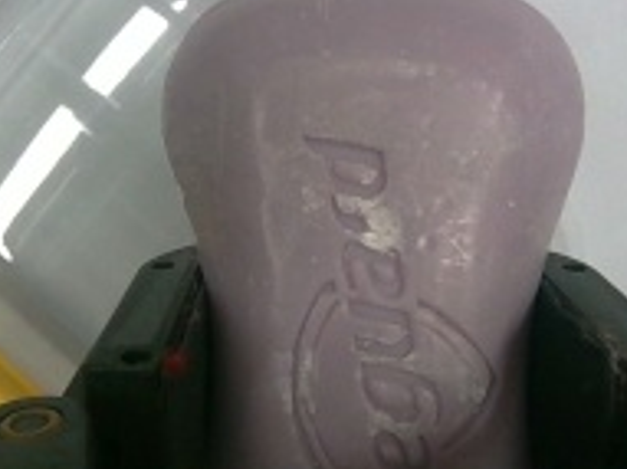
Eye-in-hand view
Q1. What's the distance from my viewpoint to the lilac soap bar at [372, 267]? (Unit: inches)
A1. 2.8 in

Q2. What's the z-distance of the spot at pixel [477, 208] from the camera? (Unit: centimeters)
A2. 7.3 cm

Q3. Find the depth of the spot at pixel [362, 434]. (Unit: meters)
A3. 0.071 m

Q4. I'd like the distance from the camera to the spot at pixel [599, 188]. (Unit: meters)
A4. 0.161 m

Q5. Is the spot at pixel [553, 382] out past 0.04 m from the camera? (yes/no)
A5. yes

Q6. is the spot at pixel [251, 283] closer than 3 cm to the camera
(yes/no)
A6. no

